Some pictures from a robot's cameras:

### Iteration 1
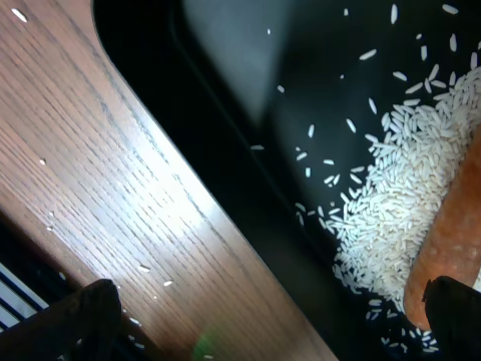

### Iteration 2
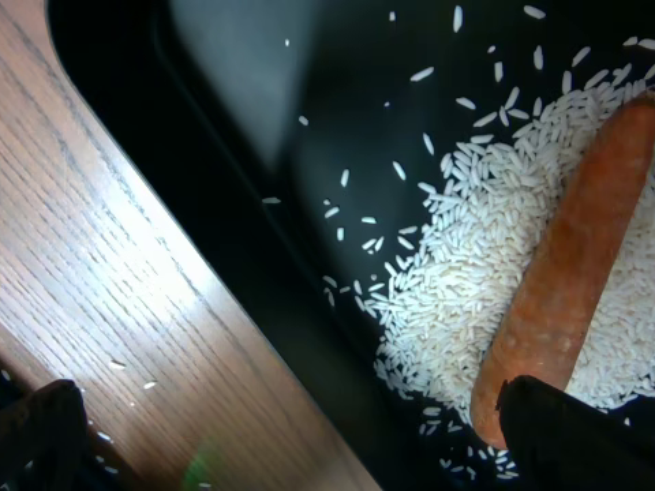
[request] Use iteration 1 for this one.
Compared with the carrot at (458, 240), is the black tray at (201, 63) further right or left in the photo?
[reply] left
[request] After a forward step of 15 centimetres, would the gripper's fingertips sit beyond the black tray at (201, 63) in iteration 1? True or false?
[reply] true

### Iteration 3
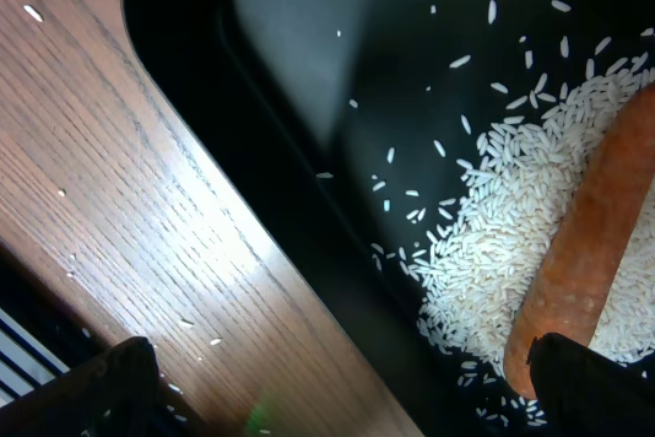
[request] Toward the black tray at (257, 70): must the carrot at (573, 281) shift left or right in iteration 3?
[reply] left
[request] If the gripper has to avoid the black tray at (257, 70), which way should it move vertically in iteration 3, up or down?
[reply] down
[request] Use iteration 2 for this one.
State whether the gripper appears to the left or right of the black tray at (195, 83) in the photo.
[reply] right
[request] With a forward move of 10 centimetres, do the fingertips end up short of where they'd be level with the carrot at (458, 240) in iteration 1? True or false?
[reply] false
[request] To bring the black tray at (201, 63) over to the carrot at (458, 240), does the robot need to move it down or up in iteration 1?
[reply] down
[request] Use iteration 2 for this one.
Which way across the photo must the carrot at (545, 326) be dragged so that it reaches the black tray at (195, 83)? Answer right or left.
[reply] left
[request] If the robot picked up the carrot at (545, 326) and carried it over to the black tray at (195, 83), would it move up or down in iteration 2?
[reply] up
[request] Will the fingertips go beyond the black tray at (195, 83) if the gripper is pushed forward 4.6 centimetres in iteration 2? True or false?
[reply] false
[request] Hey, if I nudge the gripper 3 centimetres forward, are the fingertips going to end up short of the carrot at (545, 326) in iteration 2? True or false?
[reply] true
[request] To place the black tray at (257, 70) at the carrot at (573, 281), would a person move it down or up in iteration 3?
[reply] down
